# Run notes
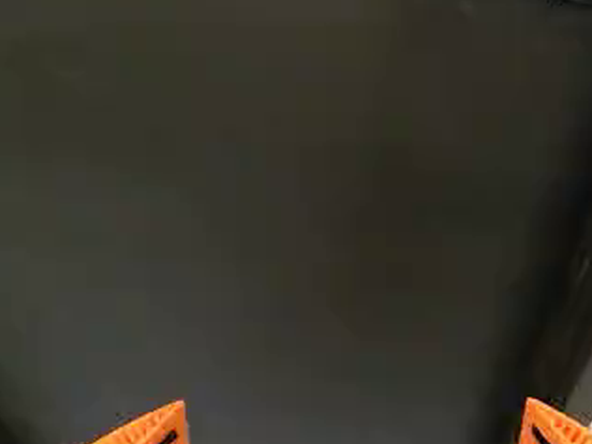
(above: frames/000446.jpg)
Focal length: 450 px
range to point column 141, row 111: 47.8 cm
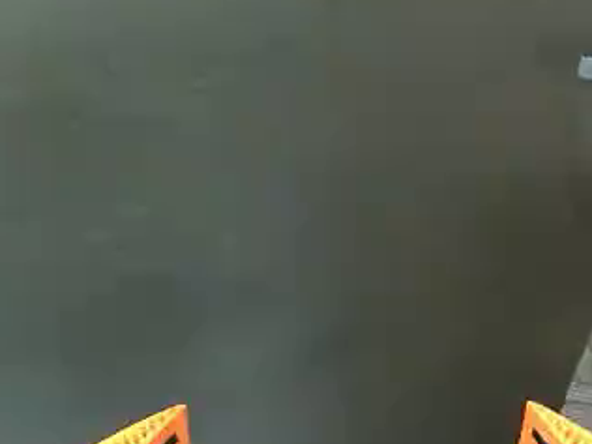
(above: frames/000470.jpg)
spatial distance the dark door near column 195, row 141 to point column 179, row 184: 3.3 cm
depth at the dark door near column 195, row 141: 33.0 cm
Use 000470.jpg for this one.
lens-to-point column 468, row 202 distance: 43.0 cm
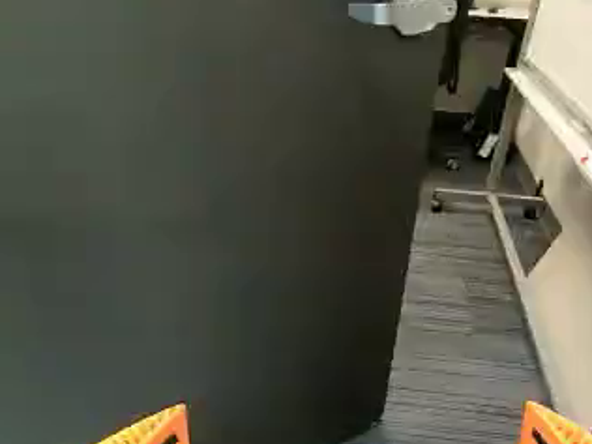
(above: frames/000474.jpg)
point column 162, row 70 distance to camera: 57.4 cm
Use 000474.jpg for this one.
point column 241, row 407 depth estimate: 88.0 cm
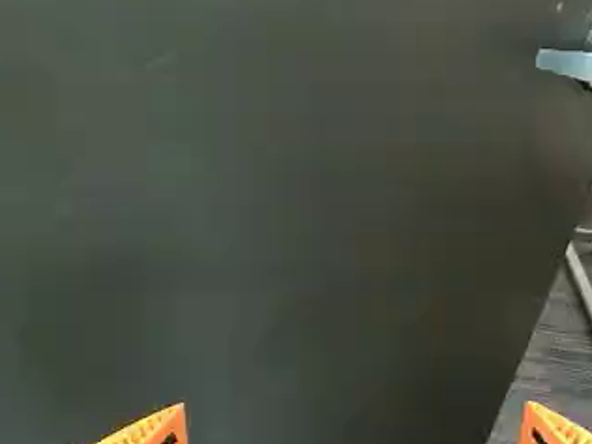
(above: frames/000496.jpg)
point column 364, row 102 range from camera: 37.7 cm
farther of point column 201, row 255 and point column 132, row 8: point column 201, row 255
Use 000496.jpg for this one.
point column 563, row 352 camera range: 135.7 cm
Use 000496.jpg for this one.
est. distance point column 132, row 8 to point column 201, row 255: 17.0 cm
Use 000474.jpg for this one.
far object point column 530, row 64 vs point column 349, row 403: point column 530, row 64
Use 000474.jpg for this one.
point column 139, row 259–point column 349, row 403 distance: 66.5 cm
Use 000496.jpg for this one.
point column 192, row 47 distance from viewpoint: 31.3 cm
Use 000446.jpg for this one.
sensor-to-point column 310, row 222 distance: 49.5 cm
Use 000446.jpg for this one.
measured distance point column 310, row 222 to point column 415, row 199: 11.4 cm
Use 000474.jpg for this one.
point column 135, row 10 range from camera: 54.0 cm
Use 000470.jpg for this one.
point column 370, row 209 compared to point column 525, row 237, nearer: point column 370, row 209
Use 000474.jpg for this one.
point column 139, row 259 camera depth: 65.3 cm
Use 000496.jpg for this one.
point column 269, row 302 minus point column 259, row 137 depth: 7.2 cm
